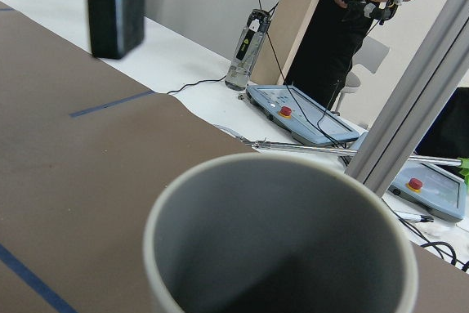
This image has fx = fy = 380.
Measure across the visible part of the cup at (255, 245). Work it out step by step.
Physical span: about 8.2 cm
Opposite edges: (144, 245), (410, 245)
Span in pixels = 410 - 144 = 266 px
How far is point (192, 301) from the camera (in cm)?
16.5
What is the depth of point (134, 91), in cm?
68.8
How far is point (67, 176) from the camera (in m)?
0.44
